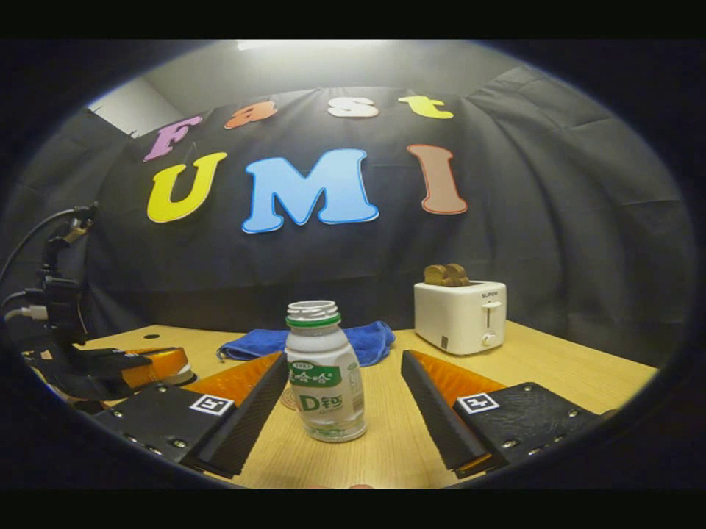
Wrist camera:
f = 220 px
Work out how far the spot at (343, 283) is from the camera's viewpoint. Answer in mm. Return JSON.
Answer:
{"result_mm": 564}
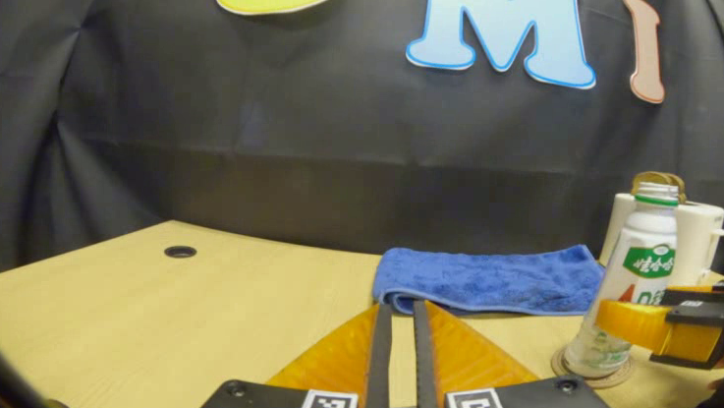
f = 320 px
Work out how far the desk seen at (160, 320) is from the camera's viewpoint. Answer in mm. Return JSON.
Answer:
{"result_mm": 314}
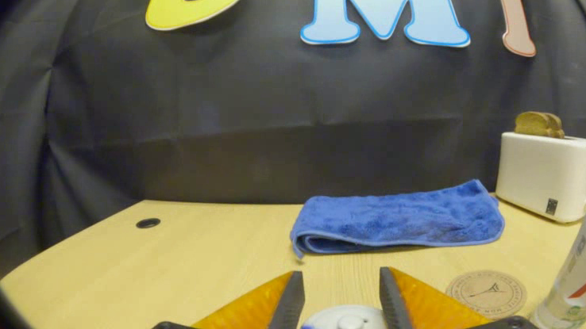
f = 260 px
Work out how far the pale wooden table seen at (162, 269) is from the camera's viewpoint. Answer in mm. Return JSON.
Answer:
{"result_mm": 355}
